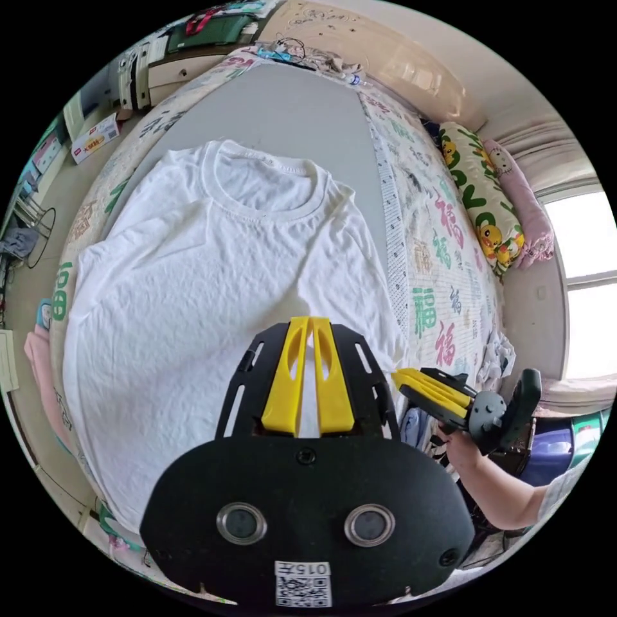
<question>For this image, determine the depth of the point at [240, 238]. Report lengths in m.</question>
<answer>0.242 m</answer>
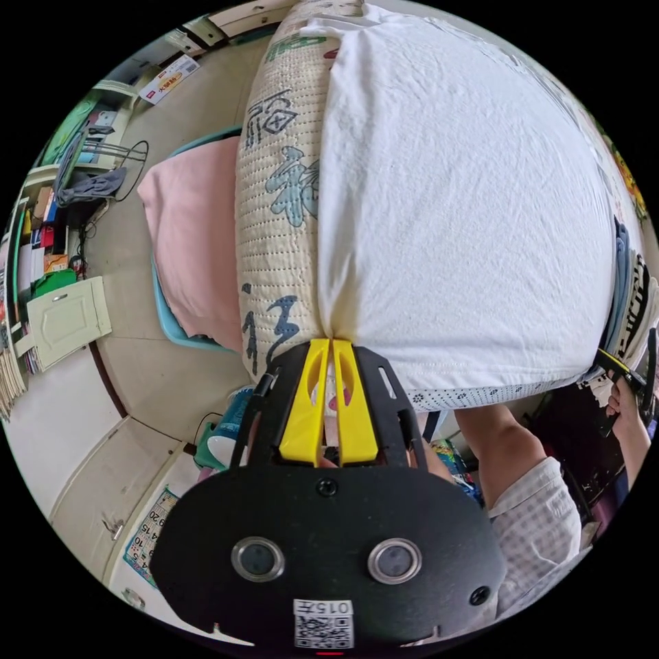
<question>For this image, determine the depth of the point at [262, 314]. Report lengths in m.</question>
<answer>0.210 m</answer>
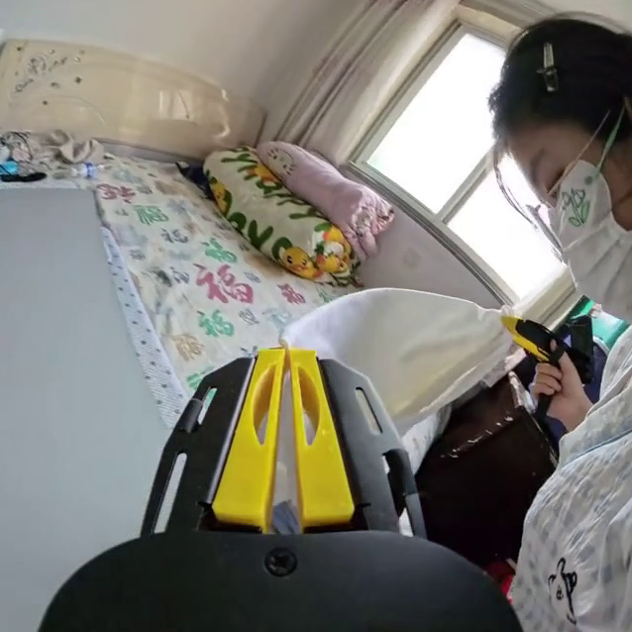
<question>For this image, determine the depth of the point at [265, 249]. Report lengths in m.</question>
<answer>1.533 m</answer>
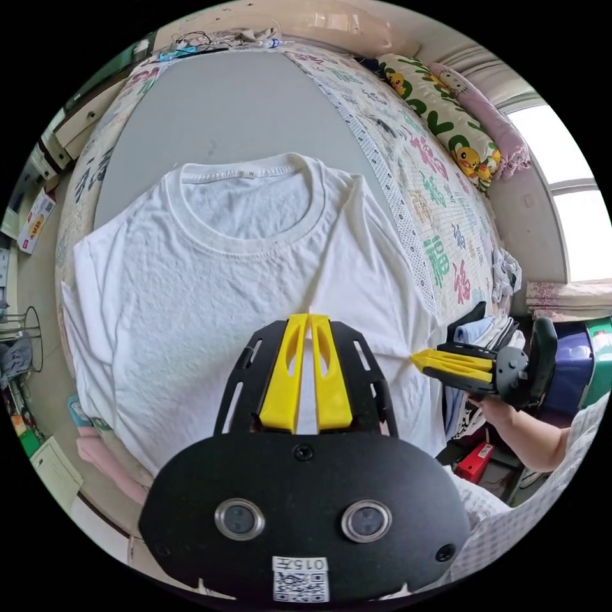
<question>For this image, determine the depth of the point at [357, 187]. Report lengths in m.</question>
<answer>0.264 m</answer>
